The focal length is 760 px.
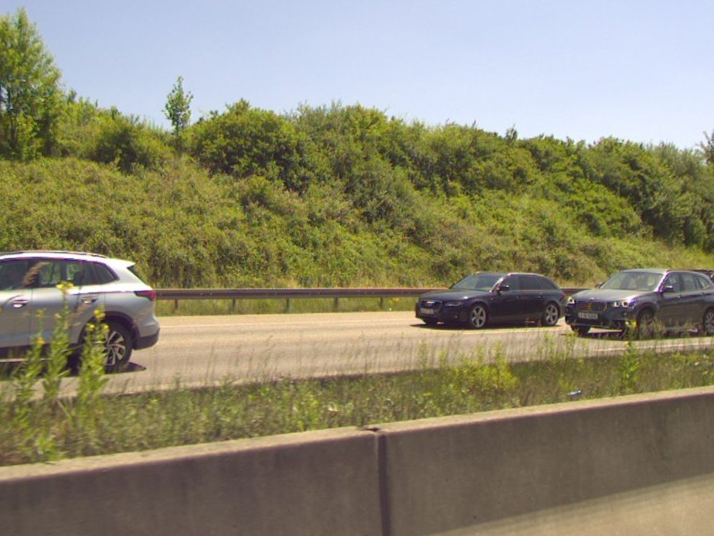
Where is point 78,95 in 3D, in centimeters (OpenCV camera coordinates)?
(-1473, -878, 3849)

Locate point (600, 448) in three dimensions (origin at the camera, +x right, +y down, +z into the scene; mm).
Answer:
(1187, 869, 4058)

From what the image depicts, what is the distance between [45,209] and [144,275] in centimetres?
1582

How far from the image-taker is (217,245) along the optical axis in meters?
27.1

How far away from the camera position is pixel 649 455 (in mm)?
4277

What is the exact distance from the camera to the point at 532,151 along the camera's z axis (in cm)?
4934

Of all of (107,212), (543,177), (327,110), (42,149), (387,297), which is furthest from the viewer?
(543,177)

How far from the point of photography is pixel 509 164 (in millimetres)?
45841

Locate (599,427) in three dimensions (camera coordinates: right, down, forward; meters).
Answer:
(1.19, 0.76, 4.06)

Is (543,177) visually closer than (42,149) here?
No

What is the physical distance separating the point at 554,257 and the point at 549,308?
1819 cm

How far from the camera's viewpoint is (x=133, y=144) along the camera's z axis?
3171cm

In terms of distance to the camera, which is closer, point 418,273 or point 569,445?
point 569,445

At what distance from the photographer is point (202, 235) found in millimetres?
26967

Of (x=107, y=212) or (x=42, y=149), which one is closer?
(x=107, y=212)

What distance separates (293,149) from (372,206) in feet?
14.7

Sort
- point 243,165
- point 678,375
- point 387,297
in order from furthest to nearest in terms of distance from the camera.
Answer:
point 243,165
point 387,297
point 678,375

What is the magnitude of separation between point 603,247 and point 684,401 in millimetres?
39088

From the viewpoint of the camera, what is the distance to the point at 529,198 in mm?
43253

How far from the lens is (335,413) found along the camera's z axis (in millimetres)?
3689

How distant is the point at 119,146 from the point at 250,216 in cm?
716

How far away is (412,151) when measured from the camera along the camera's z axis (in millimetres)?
41941

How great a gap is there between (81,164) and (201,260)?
26.0ft
